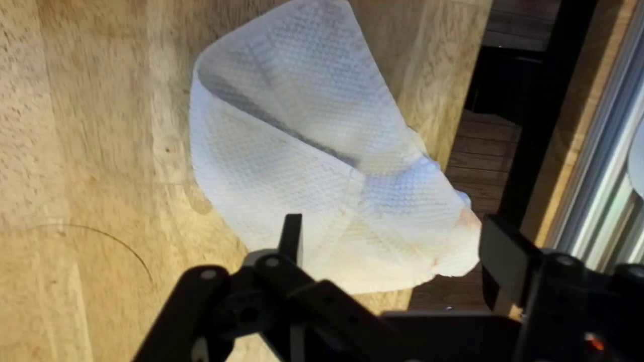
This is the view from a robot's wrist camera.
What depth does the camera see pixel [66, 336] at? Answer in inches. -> approximately 13.2 inches
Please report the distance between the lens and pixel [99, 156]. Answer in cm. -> approximately 27.2 centimetres
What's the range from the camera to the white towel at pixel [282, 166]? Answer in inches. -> approximately 10.5 inches
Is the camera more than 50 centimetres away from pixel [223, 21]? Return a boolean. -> false
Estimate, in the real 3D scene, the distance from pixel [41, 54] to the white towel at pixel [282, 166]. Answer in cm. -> approximately 17.2 centimetres
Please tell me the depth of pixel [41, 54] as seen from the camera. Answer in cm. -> approximately 24.2 centimetres
